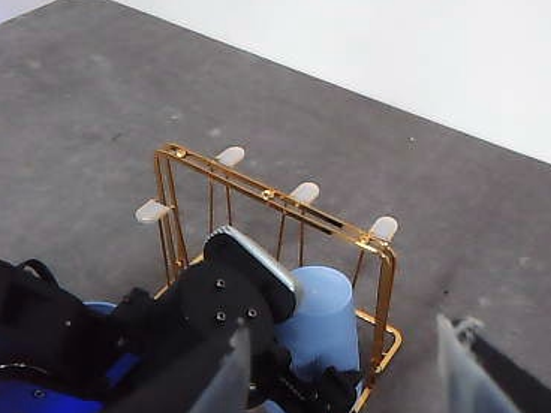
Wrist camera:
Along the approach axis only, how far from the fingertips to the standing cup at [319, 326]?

30.5cm

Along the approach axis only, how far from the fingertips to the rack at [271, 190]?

37.8cm

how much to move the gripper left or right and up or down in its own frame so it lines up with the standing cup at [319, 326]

Left by 2.7cm; down by 17.7cm

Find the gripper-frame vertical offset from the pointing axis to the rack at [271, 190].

Down by 10.1cm

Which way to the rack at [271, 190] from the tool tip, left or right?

Left

